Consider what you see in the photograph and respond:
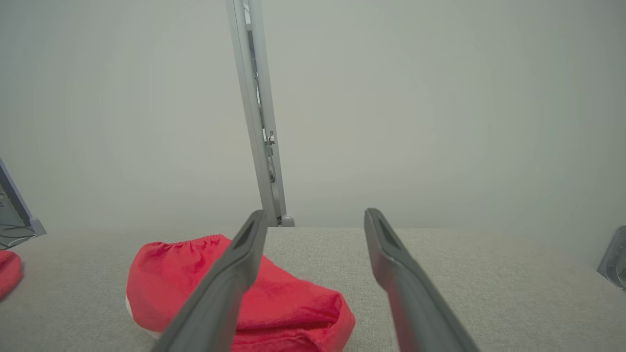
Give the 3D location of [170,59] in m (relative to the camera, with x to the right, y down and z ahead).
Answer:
(-0.364, -0.351, 0.608)

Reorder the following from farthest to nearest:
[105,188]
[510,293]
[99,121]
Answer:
[105,188], [99,121], [510,293]

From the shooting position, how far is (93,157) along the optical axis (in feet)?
2.485

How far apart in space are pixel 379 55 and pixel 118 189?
896 mm

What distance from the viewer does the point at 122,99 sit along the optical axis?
66.7 cm

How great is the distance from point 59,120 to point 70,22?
298 mm

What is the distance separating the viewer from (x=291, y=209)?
0.752 metres

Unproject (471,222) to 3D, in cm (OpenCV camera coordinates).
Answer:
(44.6, 7.4, 67.1)

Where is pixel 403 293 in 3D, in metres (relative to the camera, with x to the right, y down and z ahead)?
(0.027, 0.028, 0.070)

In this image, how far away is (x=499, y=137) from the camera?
0.574 metres

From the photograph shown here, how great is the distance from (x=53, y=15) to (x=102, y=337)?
0.861 metres

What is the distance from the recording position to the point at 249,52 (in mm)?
594

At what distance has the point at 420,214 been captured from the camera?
0.687 metres

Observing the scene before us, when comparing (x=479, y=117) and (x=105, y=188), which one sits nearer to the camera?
(x=479, y=117)

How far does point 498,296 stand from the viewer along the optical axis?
275mm

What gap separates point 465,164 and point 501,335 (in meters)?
0.485

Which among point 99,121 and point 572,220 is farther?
point 99,121

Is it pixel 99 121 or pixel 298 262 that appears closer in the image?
pixel 298 262

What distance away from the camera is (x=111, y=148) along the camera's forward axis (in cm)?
73.5

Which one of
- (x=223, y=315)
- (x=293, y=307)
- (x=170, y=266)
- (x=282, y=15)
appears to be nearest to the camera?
(x=223, y=315)

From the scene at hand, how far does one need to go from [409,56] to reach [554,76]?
0.321 m

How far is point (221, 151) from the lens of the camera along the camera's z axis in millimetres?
693

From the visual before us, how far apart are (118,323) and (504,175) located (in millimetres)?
812
